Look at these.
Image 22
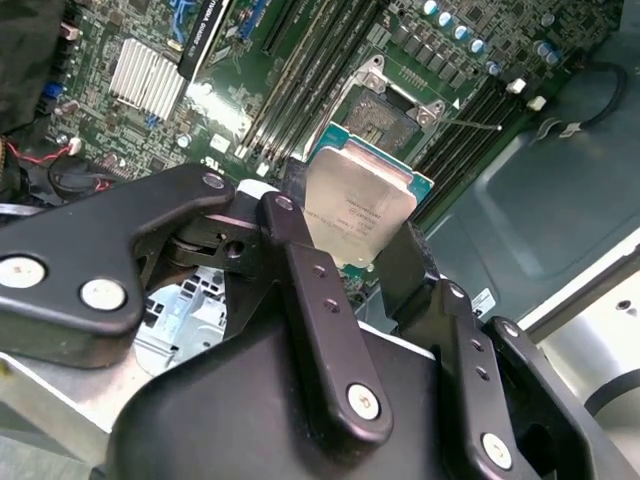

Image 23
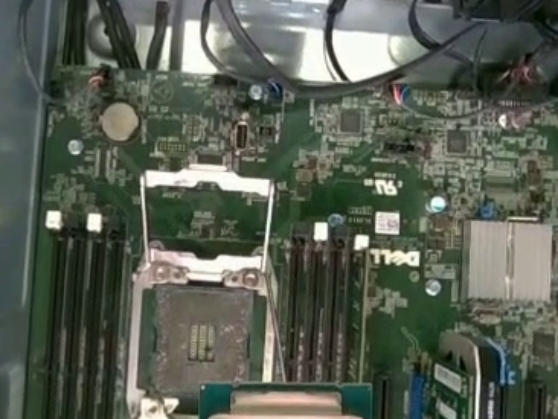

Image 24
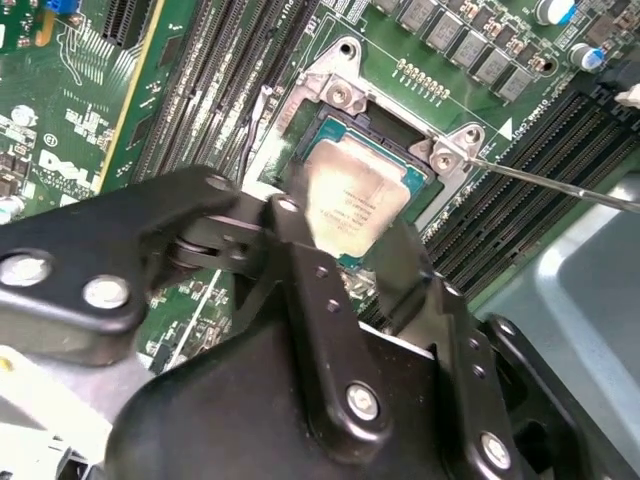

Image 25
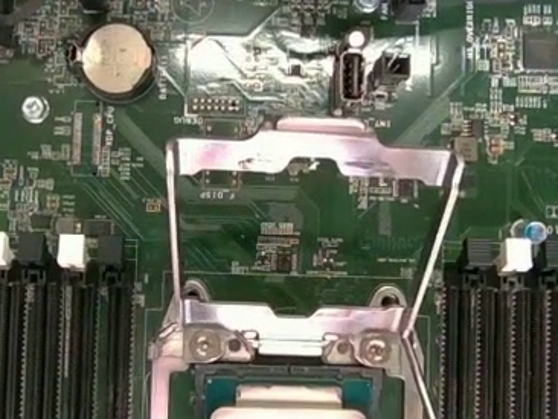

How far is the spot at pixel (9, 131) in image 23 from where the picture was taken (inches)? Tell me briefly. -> Around 10.8in.
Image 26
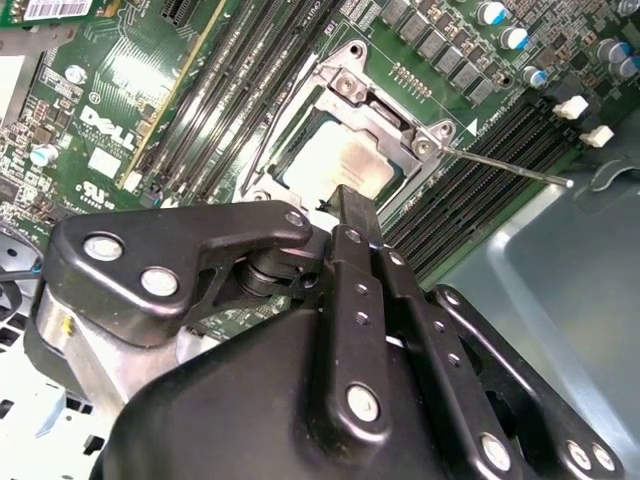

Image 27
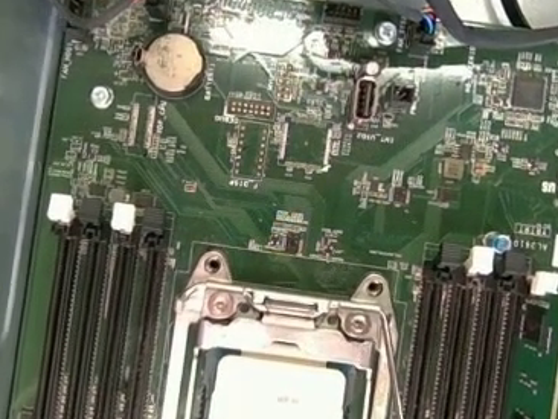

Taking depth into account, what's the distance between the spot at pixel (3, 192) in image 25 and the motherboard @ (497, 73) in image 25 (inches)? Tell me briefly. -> Close to 5.8in.
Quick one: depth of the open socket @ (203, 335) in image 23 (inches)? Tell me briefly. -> Looks like 12.4in.
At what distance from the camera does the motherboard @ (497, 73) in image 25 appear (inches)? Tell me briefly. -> Close to 7.0in.
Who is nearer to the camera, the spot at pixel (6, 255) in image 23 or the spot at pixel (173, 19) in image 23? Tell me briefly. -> I'd say the spot at pixel (6, 255) in image 23.
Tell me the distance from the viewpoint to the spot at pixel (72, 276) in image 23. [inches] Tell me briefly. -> It's about 12.2in away.
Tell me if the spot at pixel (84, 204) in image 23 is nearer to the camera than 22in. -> Yes.
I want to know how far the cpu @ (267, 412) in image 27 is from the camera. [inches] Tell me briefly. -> I'd estimate 7.8in.
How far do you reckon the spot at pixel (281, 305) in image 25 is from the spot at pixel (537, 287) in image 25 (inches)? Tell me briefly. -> The distance is about 2.8in.
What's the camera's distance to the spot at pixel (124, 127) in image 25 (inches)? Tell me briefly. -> The camera is 6.7in from the spot at pixel (124, 127) in image 25.
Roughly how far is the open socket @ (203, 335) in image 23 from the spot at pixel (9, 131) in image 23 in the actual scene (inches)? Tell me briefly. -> approx 5.5in
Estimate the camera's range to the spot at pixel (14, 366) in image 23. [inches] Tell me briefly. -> Around 11.8in.
